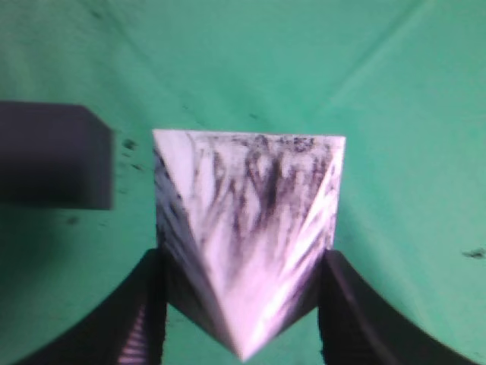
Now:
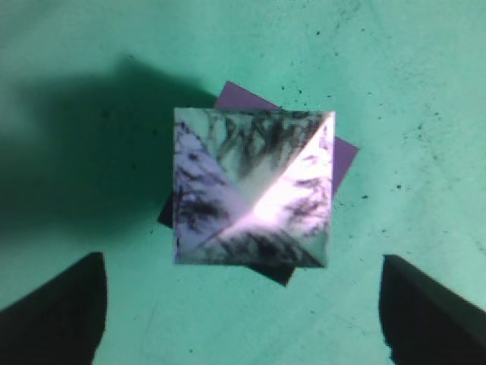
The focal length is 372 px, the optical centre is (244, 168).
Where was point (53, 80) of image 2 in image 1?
out of view
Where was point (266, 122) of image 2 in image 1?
moved
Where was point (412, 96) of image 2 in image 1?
[181, 87]
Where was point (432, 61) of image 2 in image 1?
[188, 63]
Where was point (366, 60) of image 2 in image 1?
[143, 70]
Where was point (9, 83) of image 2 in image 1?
out of view
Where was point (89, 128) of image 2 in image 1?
out of view
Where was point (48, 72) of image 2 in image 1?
out of view
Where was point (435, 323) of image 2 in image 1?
on the gripper
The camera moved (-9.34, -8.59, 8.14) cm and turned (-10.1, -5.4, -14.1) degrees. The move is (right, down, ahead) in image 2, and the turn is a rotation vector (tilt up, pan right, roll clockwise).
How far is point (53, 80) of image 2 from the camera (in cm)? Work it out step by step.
Same point in image 1: out of view, so can't triangulate
Depth ≈ 20.7 cm
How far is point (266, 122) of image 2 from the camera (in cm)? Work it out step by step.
Same point in image 1: it moved, so can't triangulate
Depth ≈ 11.8 cm
